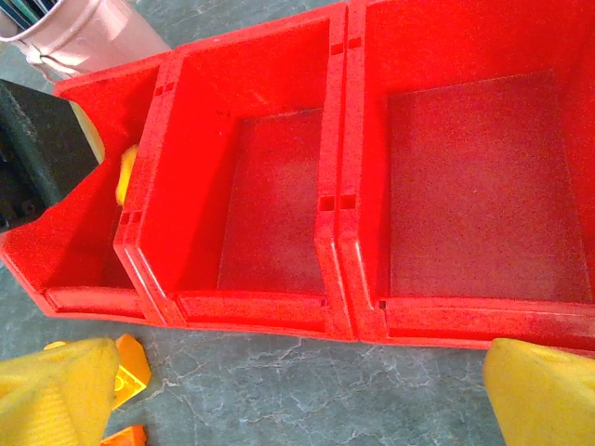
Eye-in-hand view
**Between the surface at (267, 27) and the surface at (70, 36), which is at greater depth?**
The surface at (70, 36).

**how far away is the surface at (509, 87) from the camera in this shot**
22.8 centimetres.

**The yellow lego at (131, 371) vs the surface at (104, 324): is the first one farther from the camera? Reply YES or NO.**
NO.

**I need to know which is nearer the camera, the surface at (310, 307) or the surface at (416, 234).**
The surface at (310, 307).

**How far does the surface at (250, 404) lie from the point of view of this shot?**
22.5 centimetres.

